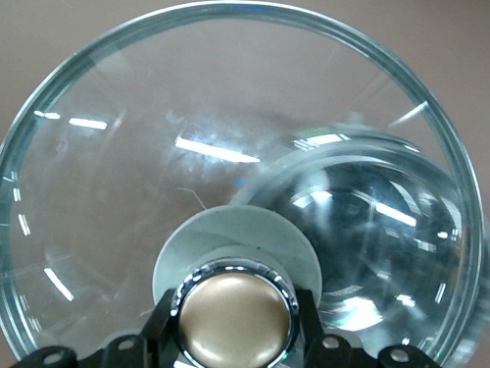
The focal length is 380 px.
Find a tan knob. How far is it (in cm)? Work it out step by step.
Pixel: (233, 319)
Edge pixels: (179, 322), (290, 322)
Size in pixels = 290 - 179 = 111 px
Physical size ~ 3.9 cm
Distance = focal length * physical size / size in pixels = 380 * 3.9 / 111 = 13.4 cm
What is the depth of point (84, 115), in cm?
26.2
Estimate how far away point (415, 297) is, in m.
0.210
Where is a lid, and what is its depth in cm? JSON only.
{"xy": [76, 239], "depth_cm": 25.3}
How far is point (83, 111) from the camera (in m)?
0.261
